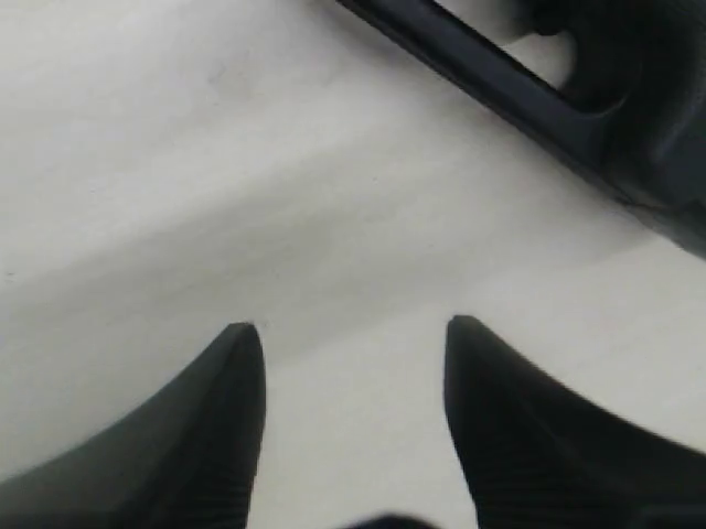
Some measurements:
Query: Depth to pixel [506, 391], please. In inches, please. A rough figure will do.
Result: 3
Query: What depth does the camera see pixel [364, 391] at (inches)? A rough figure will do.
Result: 9
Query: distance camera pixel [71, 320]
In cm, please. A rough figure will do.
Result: 21
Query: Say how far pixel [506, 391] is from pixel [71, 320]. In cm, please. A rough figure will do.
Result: 18
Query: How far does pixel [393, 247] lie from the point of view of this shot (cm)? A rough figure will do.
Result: 22
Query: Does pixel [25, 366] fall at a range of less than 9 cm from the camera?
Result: no
